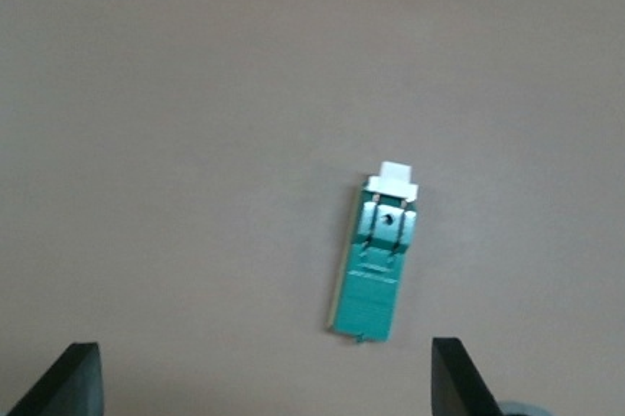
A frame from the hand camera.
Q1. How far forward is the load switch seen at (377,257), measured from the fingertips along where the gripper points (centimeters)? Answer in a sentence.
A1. Counting only the direction the gripper points, the load switch seen at (377,257) is ahead of the jaw tips by 26.4 cm.

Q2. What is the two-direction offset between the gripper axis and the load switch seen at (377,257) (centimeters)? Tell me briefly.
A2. It's 6.6 cm right and 5.1 cm down.

